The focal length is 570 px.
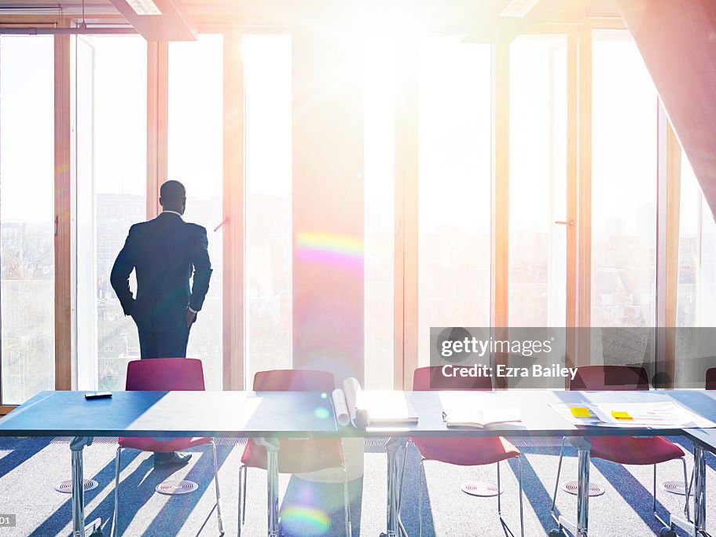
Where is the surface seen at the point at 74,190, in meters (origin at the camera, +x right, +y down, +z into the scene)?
(-2.47, -0.68, 4.89)

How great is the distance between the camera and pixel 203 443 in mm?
3031

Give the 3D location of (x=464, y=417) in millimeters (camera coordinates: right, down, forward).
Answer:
(461, 645, 2447)

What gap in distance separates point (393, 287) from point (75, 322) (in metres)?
2.80

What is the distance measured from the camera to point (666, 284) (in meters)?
5.04

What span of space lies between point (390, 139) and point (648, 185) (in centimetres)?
234

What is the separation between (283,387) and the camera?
3.23 metres

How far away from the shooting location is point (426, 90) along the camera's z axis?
5.00 metres

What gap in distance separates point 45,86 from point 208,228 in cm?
186

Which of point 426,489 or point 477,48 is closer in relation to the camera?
point 426,489

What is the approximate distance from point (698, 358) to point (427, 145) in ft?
10.1

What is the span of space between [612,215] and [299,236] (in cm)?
287

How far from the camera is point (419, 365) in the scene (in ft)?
16.2

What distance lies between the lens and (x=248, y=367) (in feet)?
16.2

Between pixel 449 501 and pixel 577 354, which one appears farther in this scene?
pixel 577 354

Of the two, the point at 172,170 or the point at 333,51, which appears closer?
the point at 333,51

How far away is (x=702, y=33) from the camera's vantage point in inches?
73.3

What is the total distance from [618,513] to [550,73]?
142 inches

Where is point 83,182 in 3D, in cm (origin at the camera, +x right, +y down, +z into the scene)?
(-242, -76, 495)

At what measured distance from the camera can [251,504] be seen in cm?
338

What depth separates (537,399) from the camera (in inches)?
114
